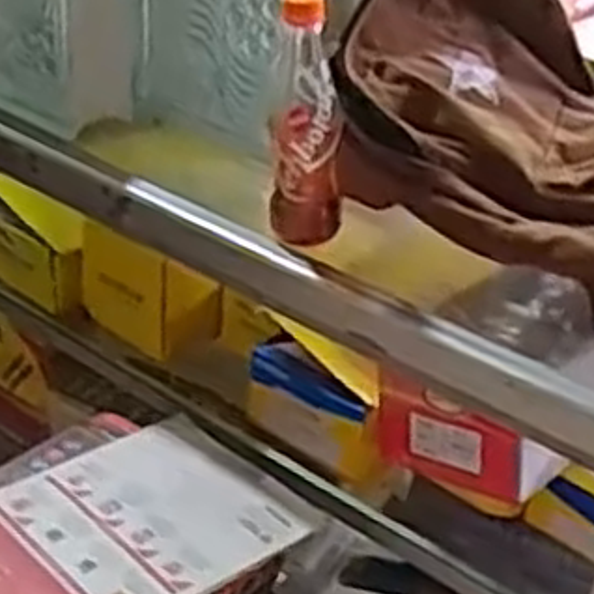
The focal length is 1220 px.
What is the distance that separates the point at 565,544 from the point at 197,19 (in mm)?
594

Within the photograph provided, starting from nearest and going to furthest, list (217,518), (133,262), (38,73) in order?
(217,518), (38,73), (133,262)

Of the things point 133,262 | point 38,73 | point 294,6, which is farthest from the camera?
point 133,262

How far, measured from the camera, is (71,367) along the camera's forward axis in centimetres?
148.1

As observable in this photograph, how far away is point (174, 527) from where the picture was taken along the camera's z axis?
103.4 cm

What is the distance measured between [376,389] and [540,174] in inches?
9.91

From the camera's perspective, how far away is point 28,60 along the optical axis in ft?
3.900

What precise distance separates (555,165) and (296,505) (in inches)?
13.91

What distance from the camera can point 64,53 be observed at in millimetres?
1137

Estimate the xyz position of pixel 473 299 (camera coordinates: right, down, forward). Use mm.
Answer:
(162, 4, 1141)

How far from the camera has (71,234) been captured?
1.373m

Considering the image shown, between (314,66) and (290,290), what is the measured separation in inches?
6.94

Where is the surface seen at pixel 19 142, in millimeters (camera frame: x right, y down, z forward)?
(-275, -152, 1220)

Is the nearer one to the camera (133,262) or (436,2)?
(436,2)

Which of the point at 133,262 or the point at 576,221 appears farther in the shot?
the point at 133,262

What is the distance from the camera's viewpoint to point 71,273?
1379mm

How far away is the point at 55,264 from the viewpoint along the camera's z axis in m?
1.381

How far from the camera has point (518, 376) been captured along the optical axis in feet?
2.962

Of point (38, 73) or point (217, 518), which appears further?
point (38, 73)

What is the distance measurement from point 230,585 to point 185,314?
34.9 cm

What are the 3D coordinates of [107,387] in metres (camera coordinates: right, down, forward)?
(-0.228, 0.109, 1.459)

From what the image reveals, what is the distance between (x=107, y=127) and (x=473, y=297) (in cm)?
40.1

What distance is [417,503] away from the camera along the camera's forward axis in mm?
1326
